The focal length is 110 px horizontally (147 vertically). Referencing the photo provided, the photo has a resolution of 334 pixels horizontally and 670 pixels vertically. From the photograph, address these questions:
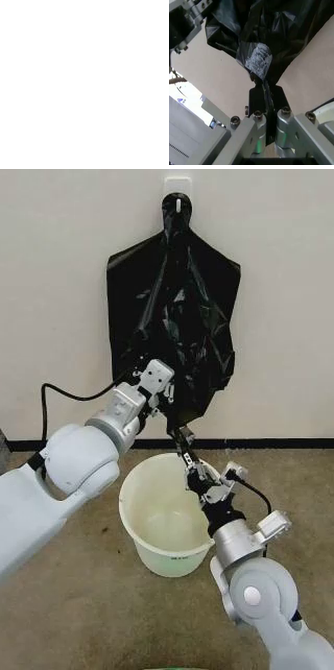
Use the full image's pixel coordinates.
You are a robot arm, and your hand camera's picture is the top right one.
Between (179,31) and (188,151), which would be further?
(188,151)

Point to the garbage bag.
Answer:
(279, 37)

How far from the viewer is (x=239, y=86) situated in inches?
23.04

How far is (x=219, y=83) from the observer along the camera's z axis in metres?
0.618

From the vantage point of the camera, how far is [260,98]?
4.47 inches

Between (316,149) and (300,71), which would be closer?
(316,149)

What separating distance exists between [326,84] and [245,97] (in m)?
0.373

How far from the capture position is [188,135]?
3.766ft

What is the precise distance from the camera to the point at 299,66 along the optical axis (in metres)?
0.438

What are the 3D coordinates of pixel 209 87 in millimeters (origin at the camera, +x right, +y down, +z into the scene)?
(-247, 23, 658)

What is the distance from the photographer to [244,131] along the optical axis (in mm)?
73

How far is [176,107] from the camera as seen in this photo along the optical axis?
116.5 cm

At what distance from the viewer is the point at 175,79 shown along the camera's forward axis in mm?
1079

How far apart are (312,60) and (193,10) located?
40.0cm

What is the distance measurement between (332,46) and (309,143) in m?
0.400

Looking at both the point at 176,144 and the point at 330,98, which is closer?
the point at 330,98

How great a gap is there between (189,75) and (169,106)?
70.8 cm

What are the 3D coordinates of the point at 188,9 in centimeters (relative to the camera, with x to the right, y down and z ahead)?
(-8.4, -7.3, 14.8)
